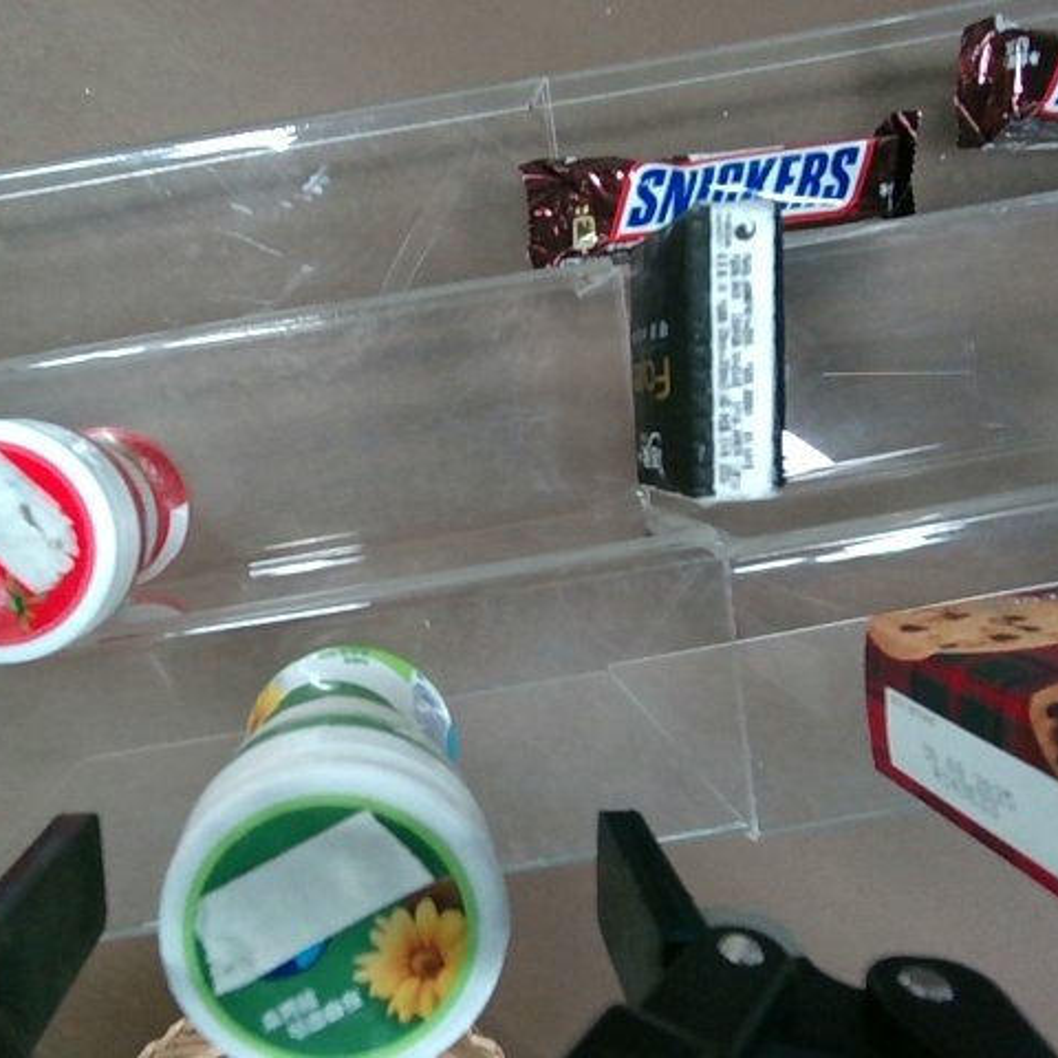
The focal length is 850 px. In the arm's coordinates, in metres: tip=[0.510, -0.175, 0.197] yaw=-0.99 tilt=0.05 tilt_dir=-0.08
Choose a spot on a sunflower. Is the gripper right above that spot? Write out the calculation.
Sunflower: pixel (336, 911)
Where the gripper would land: (353, 821)
Offset right in the image ≈ -0.002 m
Offset up in the image ≈ -0.003 m
Image right, in the arm's axes = (cos(yaw), sin(yaw)) = (cos(-0.99), sin(-0.99)) = (0.549, -0.836)
Image up, in the arm's axes = (-sin(yaw), cos(yaw)) = (0.836, 0.549)
Move = offset right · image right + offset up · image up = -0.002 · (0.549, -0.836) + (-0.003) · (0.836, 0.549) = (-0.004, 0.000) m
New position = tip + move = (0.510, -0.175) + (-0.004, 0.000) = (0.506, -0.175) m
Distance to move = √((-0.004)² + 0.000²) = 0.004 m
Lined up (within 0.02 m)? 0.004 < 0.02, so yes
